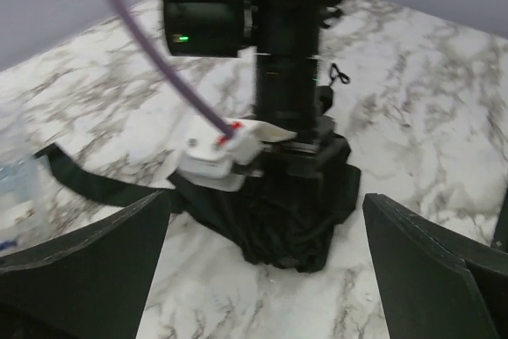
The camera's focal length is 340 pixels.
Distance, please: fingertips to the umbrella at pixel (x=281, y=210). Measure in metres.
0.158 m
Along the line the hand is pointing, how far ahead of the fingertips does the black strap at pixel (x=80, y=176) lie? Measure in metres.
0.168 m
How far left/right must the TCP travel to sit in line with the black strap at pixel (x=80, y=176)? Measure in metres.
left: 0.238 m
